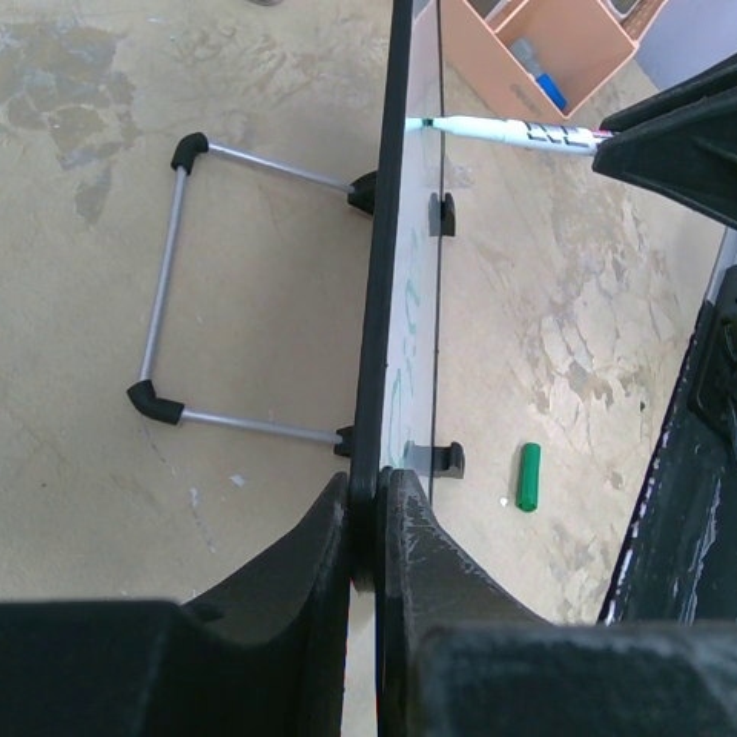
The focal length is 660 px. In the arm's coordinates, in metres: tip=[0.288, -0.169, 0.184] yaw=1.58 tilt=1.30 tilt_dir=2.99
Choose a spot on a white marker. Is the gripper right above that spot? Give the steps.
White marker: pixel (564, 138)
Going straight down, the gripper lands at: (185, 574)
Gap right in the picture ~ 0.083 m
Gap up in the picture ~ 0.152 m
Picture right, in the arm's axes = (cos(yaw), sin(yaw)) = (cos(1.58), sin(1.58)) = (-0.009, 1.000)
Picture up, in the arm's axes = (-sin(yaw), cos(yaw)) = (-1.000, -0.009)
Move = gap right * picture right + gap up * picture up = 0.083 * (-0.009, 1.000) + 0.152 * (-1.000, -0.009) = (-0.153, 0.082) m
Target = tip + move = (0.288, -0.169) + (-0.153, 0.082) = (0.135, -0.087) m
Length of the move = sqrt((-0.153)**2 + 0.082**2) = 0.174 m
Lined up (within 0.02 m)? 0.174 >= 0.02, so no
